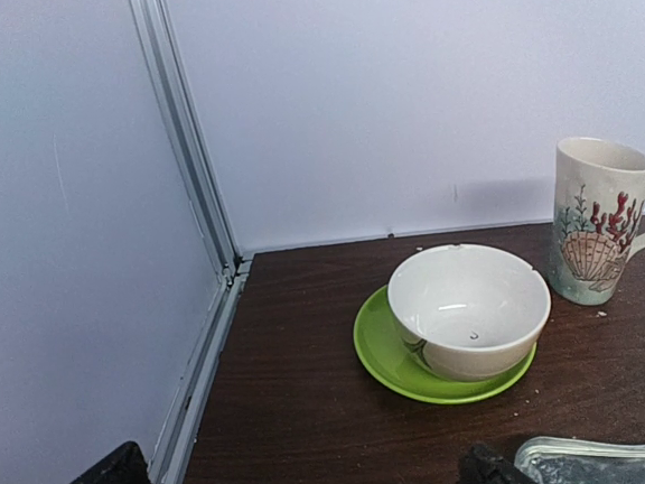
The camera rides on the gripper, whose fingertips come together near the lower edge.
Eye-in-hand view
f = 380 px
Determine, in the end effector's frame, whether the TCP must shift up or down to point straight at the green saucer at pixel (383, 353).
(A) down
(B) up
A
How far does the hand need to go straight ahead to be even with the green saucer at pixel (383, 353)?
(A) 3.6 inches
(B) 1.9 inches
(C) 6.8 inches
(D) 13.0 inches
C
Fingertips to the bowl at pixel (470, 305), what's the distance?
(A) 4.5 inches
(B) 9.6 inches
B
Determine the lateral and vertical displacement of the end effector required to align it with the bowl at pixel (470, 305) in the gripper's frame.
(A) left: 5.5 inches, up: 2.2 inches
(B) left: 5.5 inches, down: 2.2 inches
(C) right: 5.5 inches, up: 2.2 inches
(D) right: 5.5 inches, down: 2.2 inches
D
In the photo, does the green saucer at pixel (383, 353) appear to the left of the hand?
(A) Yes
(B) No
B
